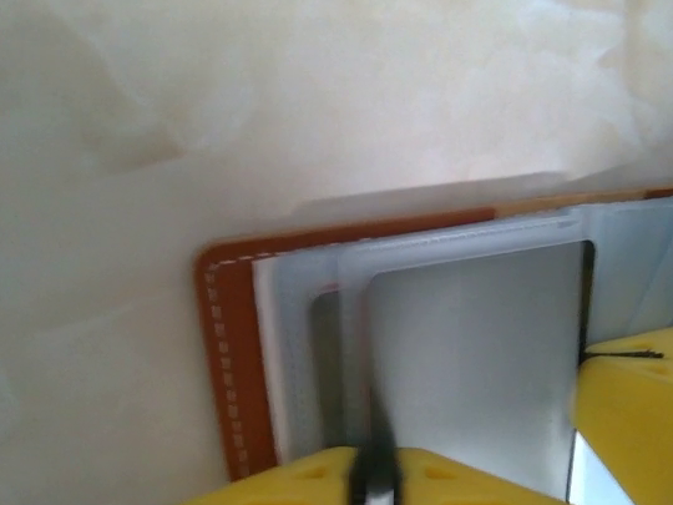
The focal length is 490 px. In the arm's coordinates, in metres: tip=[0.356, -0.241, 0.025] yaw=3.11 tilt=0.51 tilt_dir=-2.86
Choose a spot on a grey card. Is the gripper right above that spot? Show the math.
Grey card: pixel (472, 362)
Spot straight below the gripper: (368, 462)
Offset right in the image: about 0.023 m
Offset up in the image: about 0.017 m
Image right, in the arm's axes = (cos(yaw), sin(yaw)) = (cos(3.11), sin(3.11)) = (-1.000, 0.032)
Image up, in the arm's axes = (-sin(yaw), cos(yaw)) = (-0.032, -1.000)
Move = offset right * image right + offset up * image up = 0.023 * (-1.000, 0.032) + 0.017 * (-0.032, -1.000) = (-0.024, -0.016) m
New position = tip + move = (0.356, -0.241) + (-0.024, -0.016) = (0.332, -0.257) m
Distance to move = sqrt((-0.024)^2 + (-0.016)^2) = 0.029 m
Lined up (within 0.02 m)? 0.029 >= 0.02, so no
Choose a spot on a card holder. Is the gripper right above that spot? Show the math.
Card holder: pixel (223, 362)
Spot straight below the gripper: (368, 462)
Offset right in the image: about -0.025 m
Offset up in the image: about 0.024 m
Image right, in the arm's axes = (cos(yaw), sin(yaw)) = (cos(3.11), sin(3.11)) = (-1.000, 0.032)
Image up, in the arm's axes = (-sin(yaw), cos(yaw)) = (-0.032, -1.000)
Move = offset right * image right + offset up * image up = -0.025 * (-1.000, 0.032) + 0.024 * (-0.032, -1.000) = (0.024, -0.025) m
New position = tip + move = (0.356, -0.241) + (0.024, -0.025) = (0.380, -0.266) m
Distance to move = sqrt(0.024^2 + (-0.025)^2) = 0.035 m
Lined up (within 0.02 m)? 0.035 >= 0.02, so no
